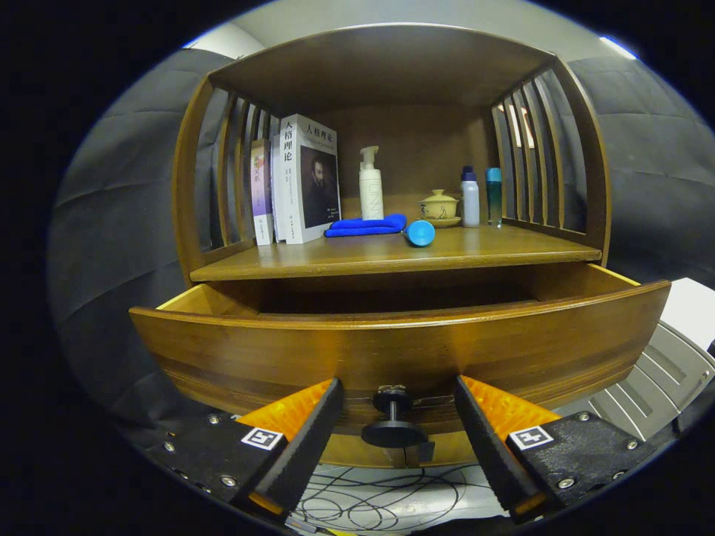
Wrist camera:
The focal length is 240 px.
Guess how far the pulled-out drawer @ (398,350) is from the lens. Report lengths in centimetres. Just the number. 12.3
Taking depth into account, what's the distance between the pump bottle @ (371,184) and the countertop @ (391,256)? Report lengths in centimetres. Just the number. 25.7
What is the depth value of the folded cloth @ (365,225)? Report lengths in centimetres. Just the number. 41.7
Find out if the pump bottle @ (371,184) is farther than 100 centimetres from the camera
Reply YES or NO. NO
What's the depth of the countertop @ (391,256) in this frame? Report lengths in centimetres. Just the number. 24.5
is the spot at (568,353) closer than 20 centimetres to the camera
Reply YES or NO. YES
